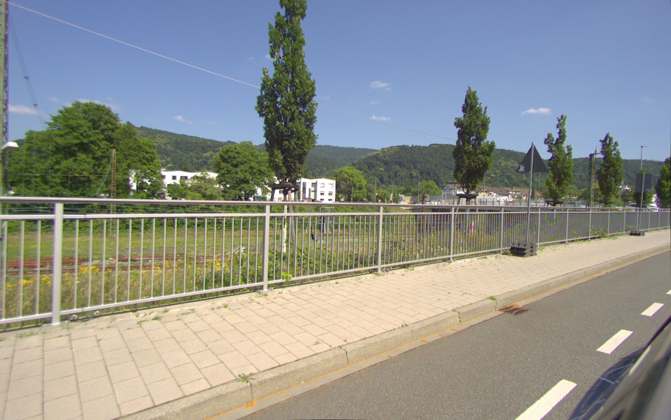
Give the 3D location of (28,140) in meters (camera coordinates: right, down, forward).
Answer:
(-59.26, -12.35, 68.03)

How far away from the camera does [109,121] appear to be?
240 feet

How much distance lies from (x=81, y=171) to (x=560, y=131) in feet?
247

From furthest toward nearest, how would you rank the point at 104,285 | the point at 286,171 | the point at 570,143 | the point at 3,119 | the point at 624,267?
the point at 104,285
the point at 570,143
the point at 3,119
the point at 624,267
the point at 286,171

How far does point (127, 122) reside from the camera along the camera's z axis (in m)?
73.0

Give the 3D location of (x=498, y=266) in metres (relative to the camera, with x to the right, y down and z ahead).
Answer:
(3.62, 1.25, 7.49)

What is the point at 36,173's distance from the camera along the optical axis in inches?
2521

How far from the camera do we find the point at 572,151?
626 inches

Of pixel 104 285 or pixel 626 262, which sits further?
pixel 104 285

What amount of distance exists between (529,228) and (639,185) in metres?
11.1

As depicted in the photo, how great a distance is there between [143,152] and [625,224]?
82453mm

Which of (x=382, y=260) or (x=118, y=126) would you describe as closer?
(x=382, y=260)

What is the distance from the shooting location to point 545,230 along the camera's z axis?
11408 millimetres

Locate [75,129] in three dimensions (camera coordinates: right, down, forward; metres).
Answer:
(-50.06, -14.34, 67.93)

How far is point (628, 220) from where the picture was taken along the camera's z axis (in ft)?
56.3

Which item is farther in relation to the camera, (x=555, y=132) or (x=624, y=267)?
(x=555, y=132)

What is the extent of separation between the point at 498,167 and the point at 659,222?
1701 cm

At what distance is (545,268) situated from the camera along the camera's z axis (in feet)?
24.5

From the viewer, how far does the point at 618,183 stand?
19.9m

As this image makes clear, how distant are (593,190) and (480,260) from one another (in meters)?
46.2

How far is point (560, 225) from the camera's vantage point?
40.1 feet

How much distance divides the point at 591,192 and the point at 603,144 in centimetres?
2883

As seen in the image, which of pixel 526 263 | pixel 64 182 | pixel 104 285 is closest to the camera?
pixel 526 263
